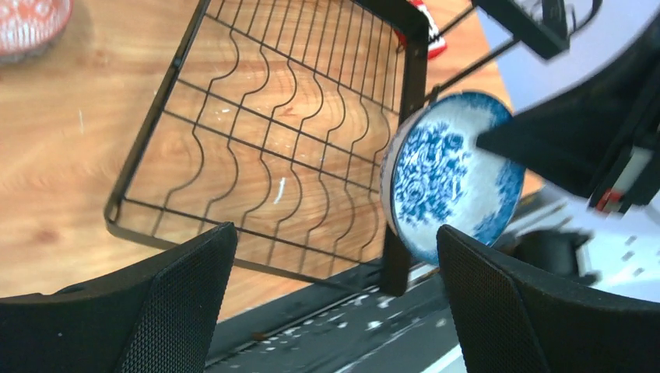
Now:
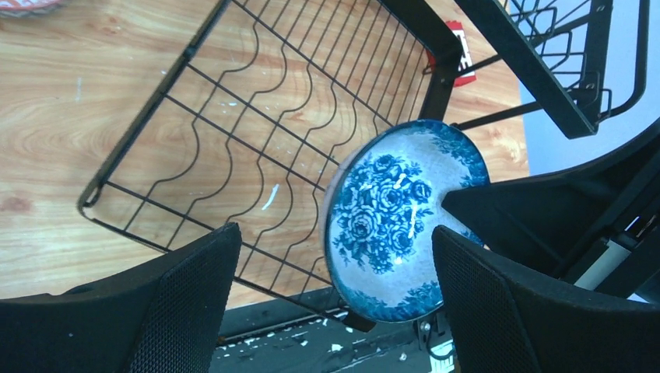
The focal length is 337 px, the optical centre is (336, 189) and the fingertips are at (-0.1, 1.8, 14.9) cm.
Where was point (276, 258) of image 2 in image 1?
[299, 246]
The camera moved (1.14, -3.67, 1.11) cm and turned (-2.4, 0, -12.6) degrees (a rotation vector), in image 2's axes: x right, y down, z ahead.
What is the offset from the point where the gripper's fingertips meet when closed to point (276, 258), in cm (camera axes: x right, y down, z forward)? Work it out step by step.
In image 1: (299, 246)
Lens distortion: small
Without the rotation = (299, 246) rotated by (2.4, 0, 12.6) degrees = (289, 222)
Parallax in y = 222 − 258 = -36 px
Pixels from centre = 222 − 189 = 33 px
Depth = (focal length × move down − pixels from centre × move ahead) ÷ parallax = (337 × (-3.67) − 33 × 1.11) ÷ (-36) = (-1236.79 − 36.63) ÷ (-36) = -1273.42 ÷ (-36) = 35.4 cm
Right of the camera = (x − centre x) × depth ÷ focal length = (276 − 336) × 35.4 ÷ 337 = -6.3 cm
Down from the camera = (y − centre y) × depth ÷ focal length = (258 − 189) × 35.4 ÷ 337 = 7.2 cm
Offset = (right, down, depth) − fingertips = (-6.3, 7.2, 35.4) − (-0.1, 1.8, 14.9) = (-6.2, 5.4, 20.5) cm
Between the fingers? no
